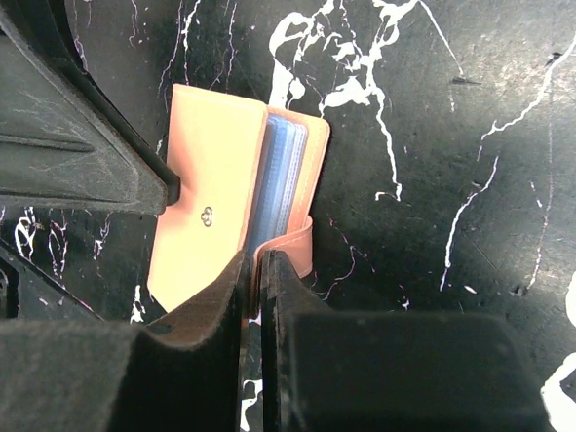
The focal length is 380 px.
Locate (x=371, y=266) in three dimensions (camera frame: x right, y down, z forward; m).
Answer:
(0.036, 0.022, 0.164)

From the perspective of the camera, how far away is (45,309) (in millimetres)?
309

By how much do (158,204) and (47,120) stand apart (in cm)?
5.1

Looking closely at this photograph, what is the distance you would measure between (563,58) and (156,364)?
0.477 feet

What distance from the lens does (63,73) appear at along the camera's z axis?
140 mm

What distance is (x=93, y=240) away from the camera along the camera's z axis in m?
0.256

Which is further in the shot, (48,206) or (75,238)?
(75,238)

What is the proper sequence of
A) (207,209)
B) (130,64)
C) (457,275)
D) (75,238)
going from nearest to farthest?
(457,275)
(207,209)
(130,64)
(75,238)

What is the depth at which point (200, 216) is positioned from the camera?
17.7 cm

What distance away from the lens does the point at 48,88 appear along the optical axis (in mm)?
139

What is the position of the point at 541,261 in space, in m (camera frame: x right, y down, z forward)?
(0.088, 0.016, 0.134)

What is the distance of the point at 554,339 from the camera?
136mm

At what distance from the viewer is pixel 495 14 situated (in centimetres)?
12.8

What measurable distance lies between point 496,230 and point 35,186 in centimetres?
17.3

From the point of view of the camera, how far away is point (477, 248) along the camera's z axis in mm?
143

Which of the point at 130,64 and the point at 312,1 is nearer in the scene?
the point at 312,1

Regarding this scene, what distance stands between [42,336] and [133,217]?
21.4 cm

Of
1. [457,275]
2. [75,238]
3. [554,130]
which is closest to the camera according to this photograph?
[554,130]

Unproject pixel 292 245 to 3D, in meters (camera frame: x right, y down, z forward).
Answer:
(0.002, 0.012, 0.163)

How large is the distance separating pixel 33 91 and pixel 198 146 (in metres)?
0.065

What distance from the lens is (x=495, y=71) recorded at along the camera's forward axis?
13.1 centimetres

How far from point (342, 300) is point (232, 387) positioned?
0.097m
